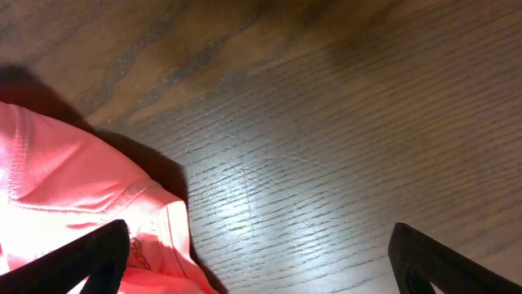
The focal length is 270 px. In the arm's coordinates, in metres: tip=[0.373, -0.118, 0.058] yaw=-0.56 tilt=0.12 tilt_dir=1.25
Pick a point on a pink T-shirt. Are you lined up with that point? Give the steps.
Pink T-shirt: at (75, 186)
Spot straight below the gripper: (262, 168)
Gap right in the image: about -0.097 m
Gap up in the image: about 0.000 m
Image right, in the arm's axes = (cos(yaw), sin(yaw)) = (cos(-0.56), sin(-0.56)) = (0.847, -0.531)
Image up, in the arm's axes = (-sin(yaw), cos(yaw)) = (0.531, 0.847)
Move = gap right * image right + gap up * image up = -0.097 * (0.847, -0.531) + 0.000 * (0.531, 0.847) = (-0.082, 0.052) m
Goal = tip + move = (0.373, -0.118) + (-0.082, 0.052) = (0.291, -0.066) m
Length of the move = sqrt((-0.082)^2 + 0.052^2) = 0.097 m
Lined up (within 0.02 m)? 0.097 >= 0.02, so no
